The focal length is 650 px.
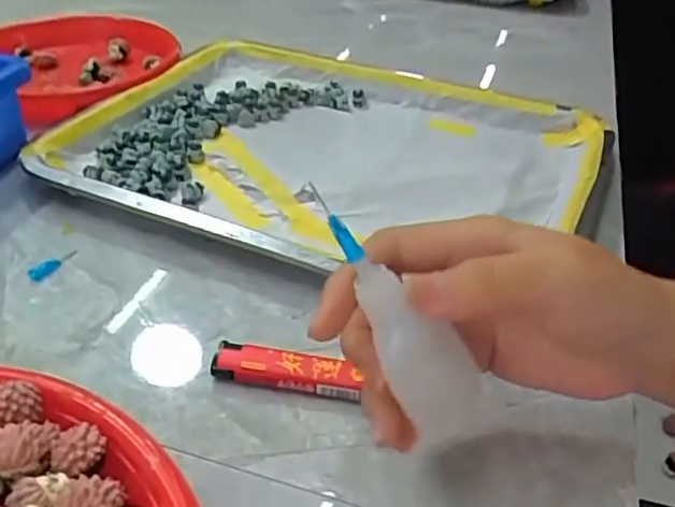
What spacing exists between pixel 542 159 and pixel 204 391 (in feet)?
0.98

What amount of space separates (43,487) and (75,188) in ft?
0.69

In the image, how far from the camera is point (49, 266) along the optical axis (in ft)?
1.16

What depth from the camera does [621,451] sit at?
0.896 ft

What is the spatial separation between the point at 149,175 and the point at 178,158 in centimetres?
2.3

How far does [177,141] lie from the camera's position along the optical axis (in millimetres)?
444

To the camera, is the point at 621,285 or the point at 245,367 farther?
the point at 245,367

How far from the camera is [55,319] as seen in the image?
1.054ft

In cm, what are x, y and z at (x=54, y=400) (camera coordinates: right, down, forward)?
(-11.1, 5.8, 25.4)

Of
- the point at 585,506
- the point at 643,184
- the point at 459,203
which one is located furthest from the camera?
the point at 643,184

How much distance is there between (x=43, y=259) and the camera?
0.36 meters

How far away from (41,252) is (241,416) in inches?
6.65

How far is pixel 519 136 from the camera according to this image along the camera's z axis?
480 mm

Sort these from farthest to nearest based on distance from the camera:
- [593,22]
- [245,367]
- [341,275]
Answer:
[593,22]
[245,367]
[341,275]

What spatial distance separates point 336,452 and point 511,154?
0.28m

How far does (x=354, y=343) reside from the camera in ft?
0.75

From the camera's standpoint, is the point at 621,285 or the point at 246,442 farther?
the point at 246,442

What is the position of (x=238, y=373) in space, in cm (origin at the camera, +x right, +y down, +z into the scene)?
(-4.5, 5.4, 29.1)

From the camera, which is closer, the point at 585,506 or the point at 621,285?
the point at 621,285

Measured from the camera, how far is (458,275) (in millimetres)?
219

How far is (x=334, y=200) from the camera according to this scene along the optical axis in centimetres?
41.0

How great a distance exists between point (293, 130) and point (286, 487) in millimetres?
310

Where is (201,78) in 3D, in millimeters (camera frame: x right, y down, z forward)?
(-113, -145, 537)
